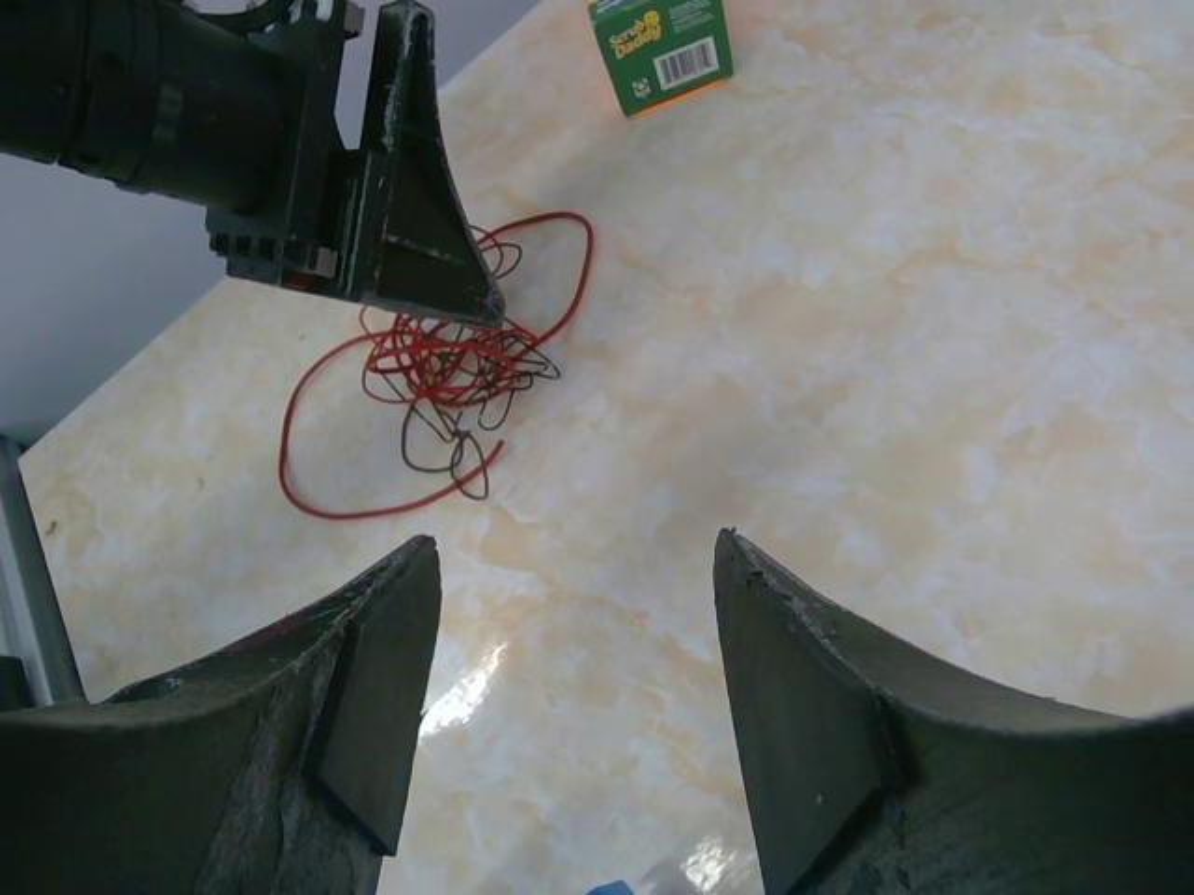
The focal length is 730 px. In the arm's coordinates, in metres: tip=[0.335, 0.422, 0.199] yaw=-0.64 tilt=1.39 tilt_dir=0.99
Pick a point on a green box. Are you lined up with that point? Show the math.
Green box: pixel (665, 47)
Where the gripper would land if it went straight down: (719, 703)
Gap right in the image ≈ 0.009 m, ignoring height (the point only appears left of the landing spot because of the viewpoint)
Gap up in the image ≈ 0.352 m
Image right, in the arm's axes = (cos(yaw), sin(yaw)) = (cos(-0.64), sin(-0.64)) = (0.802, -0.597)
Image up, in the arm's axes = (-sin(yaw), cos(yaw)) = (0.597, 0.802)
Move = gap right × image right + gap up × image up = 0.009 × (0.802, -0.597) + 0.352 × (0.597, 0.802) = (0.217, 0.277) m
Target = tip + move = (0.335, 0.422) + (0.217, 0.277) = (0.552, 0.699) m
Length of the move = √(0.217² + 0.277²) = 0.352 m
Lined up (within 0.02 m)? 0.352 ≥ 0.02, so no
